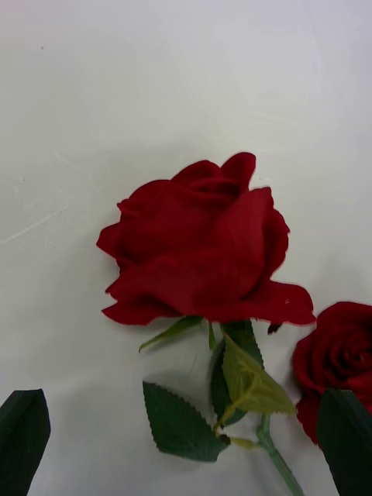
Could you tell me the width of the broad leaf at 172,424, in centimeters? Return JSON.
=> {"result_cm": 2.4}
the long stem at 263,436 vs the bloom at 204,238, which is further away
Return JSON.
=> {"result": "long stem"}
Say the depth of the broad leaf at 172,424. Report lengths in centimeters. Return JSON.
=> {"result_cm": 14.6}
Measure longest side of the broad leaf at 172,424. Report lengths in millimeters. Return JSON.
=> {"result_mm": 48}
